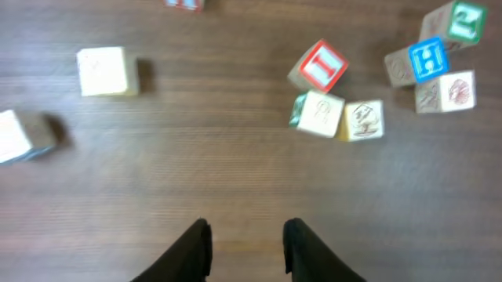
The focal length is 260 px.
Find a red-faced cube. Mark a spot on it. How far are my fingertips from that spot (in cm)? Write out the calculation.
Where the fingertips would meet: at (249, 231), depth ≈ 9.5 cm
Red-faced cube: at (321, 64), depth ≈ 19.2 cm
Ahead = object depth - fingertip depth = 19.2 - 9.5 = 9.7 cm
Right of the fingertips ≈ 5.3 cm
Down from the fingertips ≈ -9.2 cm
Straight-line distance = sqrt(ahead^2 + right^2 + down^2) = sqrt(9.7^2 + 5.3^2 + (-9.2)^2) = 14.4 cm
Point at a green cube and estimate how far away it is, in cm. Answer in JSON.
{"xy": [463, 19], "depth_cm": 20.2}
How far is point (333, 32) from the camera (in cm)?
22.3
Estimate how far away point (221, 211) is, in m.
0.22
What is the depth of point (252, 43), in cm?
21.6
